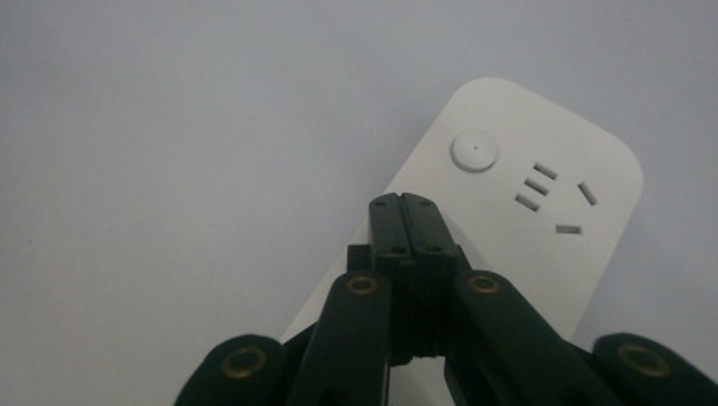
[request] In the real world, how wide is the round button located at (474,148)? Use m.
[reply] 0.015 meters
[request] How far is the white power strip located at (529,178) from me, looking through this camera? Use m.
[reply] 0.116 meters
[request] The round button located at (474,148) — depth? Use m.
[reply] 0.119 meters
